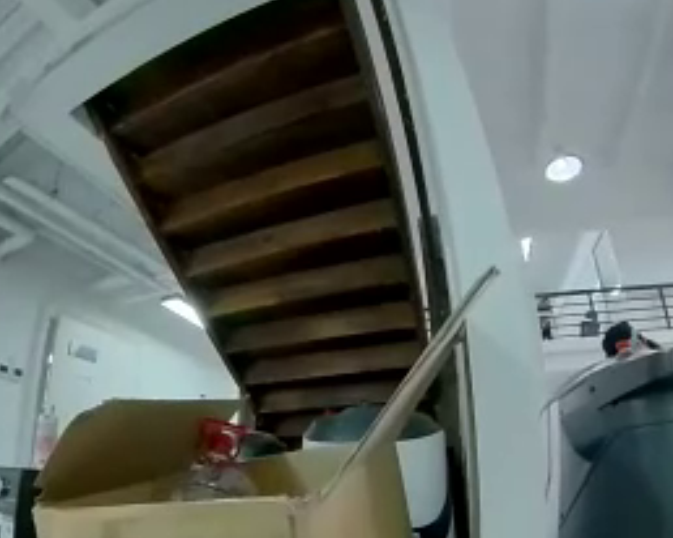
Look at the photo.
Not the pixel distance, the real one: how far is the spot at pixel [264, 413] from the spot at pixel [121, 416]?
6.9 feet

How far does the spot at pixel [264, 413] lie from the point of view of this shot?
8.2 feet

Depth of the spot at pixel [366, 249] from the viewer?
6.6 feet

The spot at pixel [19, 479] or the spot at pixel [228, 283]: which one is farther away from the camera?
the spot at pixel [228, 283]

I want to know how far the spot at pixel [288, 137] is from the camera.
5.8 feet

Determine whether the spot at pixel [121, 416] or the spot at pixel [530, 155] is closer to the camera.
the spot at pixel [121, 416]

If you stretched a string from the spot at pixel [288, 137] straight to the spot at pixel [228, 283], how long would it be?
2.9 feet

